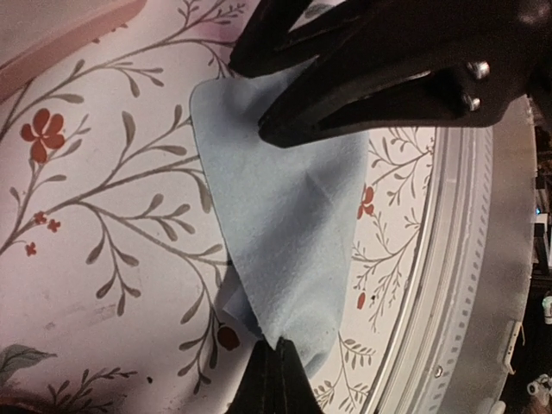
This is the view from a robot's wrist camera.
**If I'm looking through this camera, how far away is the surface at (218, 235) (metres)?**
0.10 metres.

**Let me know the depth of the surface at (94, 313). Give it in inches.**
3 inches.

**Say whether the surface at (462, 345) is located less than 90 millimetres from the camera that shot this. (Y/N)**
N.

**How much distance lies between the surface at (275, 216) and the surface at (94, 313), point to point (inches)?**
3 inches.

